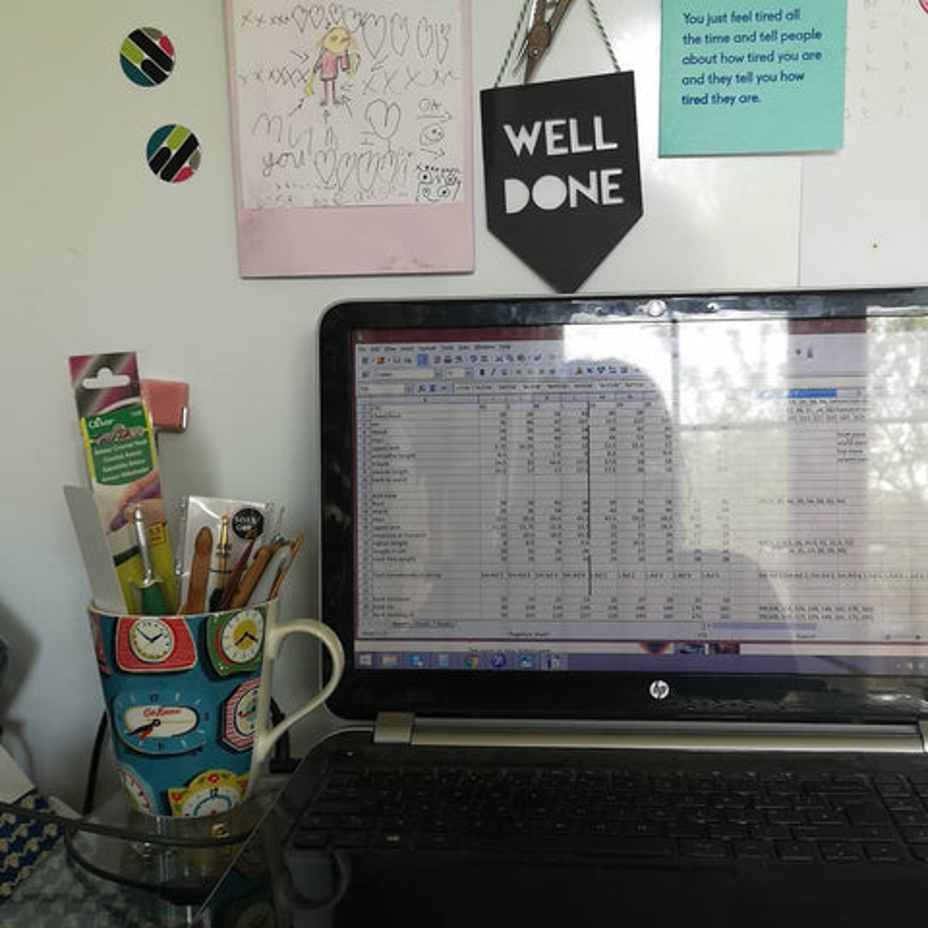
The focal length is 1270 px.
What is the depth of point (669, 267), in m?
0.779
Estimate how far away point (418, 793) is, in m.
0.672
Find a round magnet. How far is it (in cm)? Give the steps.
Location: (147, 57)
Opposite edges: (144, 28), (149, 86)
Span in the image = sqrt((149 - 144)**2 + (86 - 28)**2) = 58 px
Actual span ~ 3.6 cm
Depth = focal length * actual span / span in the image = 1270 * 3.6 / 58 = 78.8 cm
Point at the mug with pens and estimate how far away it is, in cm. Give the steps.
Location: (176, 611)
Opposite edges: (111, 352), (231, 809)
Span in the image = sqrt((231 - 111)**2 + (809 - 352)**2) = 472 px
Actual span ~ 25.5 cm
Depth = focal length * actual span / span in the image = 1270 * 25.5 / 472 = 68.6 cm
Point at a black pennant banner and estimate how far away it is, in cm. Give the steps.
Location: (563, 173)
Opposite edges: (559, 290), (567, 80)
Span in the image = sqrt((567 - 559)**2 + (290 - 80)**2) = 210 px
Actual span ~ 12.9 cm
Depth = focal length * actual span / span in the image = 1270 * 12.9 / 210 = 78.0 cm
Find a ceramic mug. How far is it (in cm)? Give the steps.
Location: (196, 702)
Opposite edges: (126, 793), (277, 600)
Span in the image = sqrt((277 - 126)**2 + (793 - 600)**2) = 245 px
Actual span ~ 13.0 cm
Depth = focal length * actual span / span in the image = 1270 * 13.0 / 245 = 67.4 cm
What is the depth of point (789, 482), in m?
0.721
